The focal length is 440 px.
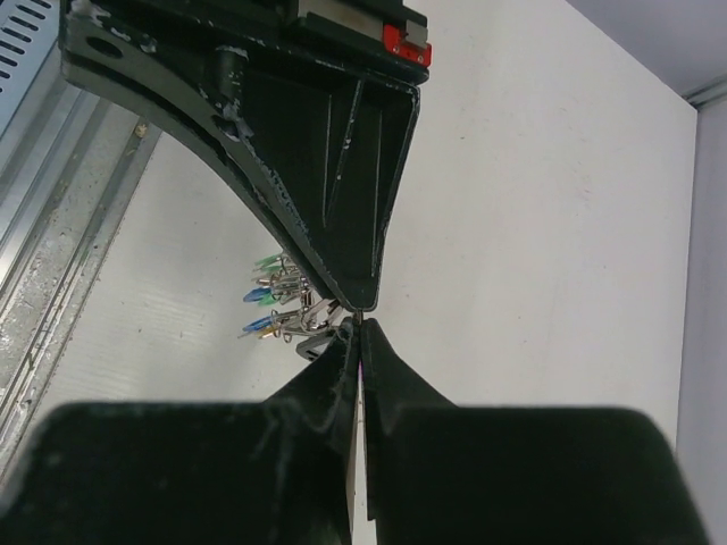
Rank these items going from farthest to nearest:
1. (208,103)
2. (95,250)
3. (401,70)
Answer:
1. (95,250)
2. (401,70)
3. (208,103)

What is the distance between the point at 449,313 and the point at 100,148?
33.8 cm

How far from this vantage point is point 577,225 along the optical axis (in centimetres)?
55.3

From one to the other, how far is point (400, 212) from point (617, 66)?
461mm

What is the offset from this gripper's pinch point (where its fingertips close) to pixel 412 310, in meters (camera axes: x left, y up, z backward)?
(-0.048, -0.016, -0.282)

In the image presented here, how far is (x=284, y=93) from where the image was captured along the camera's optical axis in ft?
0.46

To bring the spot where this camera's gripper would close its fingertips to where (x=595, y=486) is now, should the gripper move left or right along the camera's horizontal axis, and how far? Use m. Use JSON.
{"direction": "right", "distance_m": 0.018}

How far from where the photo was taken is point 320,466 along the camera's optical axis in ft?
0.16

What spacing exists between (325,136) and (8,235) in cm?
28.1

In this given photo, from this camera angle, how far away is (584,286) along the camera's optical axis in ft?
1.78

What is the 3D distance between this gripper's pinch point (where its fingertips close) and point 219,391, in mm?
237

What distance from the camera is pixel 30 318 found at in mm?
302

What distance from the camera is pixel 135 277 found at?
0.33 metres

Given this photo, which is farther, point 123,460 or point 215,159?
point 215,159

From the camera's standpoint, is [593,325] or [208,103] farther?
[593,325]

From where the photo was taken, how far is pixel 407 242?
439 millimetres

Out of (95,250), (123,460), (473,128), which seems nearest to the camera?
(123,460)

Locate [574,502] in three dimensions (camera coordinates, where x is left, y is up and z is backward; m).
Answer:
(-0.014, -0.015, -0.030)

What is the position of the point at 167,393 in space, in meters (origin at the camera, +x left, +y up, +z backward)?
(0.148, -0.088, -0.329)

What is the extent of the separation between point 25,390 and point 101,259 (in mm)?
100

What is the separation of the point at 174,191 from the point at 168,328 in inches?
4.29

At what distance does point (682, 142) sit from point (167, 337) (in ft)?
2.58

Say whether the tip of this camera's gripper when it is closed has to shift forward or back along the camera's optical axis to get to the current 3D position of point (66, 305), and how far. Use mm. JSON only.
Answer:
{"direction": "forward", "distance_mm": 162}

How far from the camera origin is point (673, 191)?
659 mm

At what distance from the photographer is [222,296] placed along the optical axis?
0.36m

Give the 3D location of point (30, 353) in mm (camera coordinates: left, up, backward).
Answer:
(229, -53, -299)
